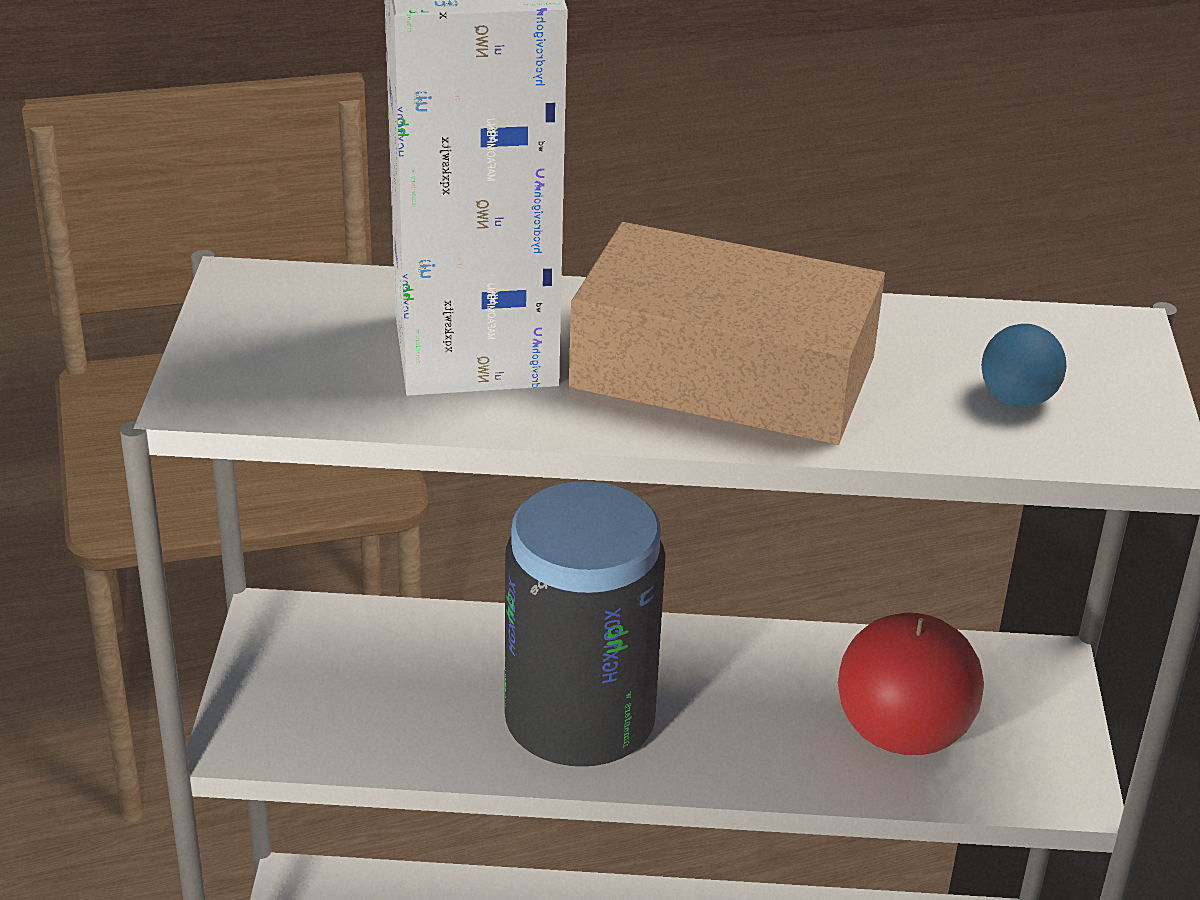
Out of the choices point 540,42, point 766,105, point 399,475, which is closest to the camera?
point 540,42

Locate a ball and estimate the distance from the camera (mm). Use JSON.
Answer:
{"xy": [1023, 365], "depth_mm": 961}

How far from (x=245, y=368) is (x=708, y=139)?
3.37 m

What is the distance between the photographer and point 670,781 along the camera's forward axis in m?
1.09

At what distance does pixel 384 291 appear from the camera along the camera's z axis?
105.4cm

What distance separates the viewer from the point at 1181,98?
4503 millimetres

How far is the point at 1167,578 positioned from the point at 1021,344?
38.5 centimetres

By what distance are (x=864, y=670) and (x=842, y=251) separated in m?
2.91

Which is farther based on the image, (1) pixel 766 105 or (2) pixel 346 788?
(1) pixel 766 105

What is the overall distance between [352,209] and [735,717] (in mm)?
1667

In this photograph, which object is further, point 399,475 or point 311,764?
point 399,475

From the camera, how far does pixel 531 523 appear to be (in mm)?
1047

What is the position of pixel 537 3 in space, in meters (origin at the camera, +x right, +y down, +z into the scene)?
(-0.027, -0.190, 0.875)

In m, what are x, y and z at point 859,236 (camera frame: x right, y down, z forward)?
(0.503, -0.414, 3.985)

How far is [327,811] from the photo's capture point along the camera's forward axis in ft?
8.98

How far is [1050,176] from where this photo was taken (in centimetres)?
420.2

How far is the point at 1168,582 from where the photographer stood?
1289 millimetres

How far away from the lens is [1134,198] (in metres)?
4.14
